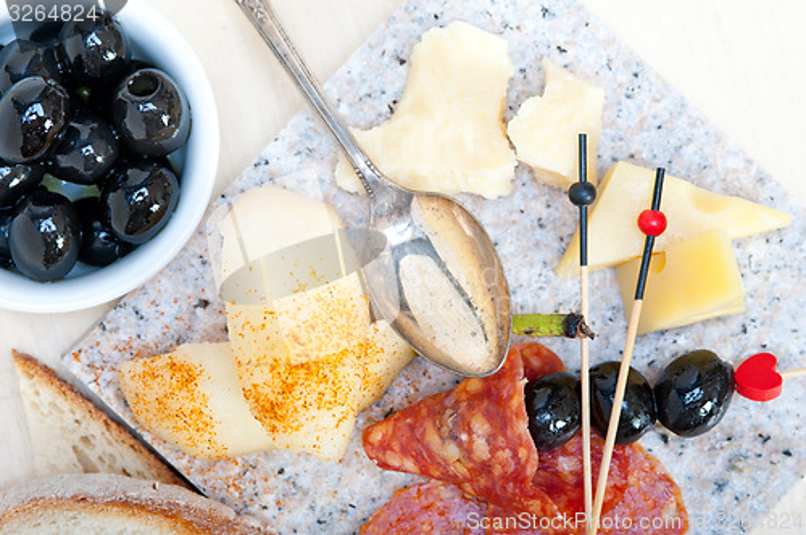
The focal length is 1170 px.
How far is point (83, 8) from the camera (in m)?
0.274
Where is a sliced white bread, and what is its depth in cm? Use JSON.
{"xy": [79, 431], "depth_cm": 31.8}
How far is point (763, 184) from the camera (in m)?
0.317
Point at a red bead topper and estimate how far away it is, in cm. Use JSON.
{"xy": [760, 377], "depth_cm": 30.2}
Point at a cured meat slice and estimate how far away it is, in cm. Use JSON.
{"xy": [471, 437], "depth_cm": 29.9}
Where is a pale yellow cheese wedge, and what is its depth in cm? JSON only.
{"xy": [677, 210], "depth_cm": 30.6}
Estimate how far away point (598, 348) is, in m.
0.319
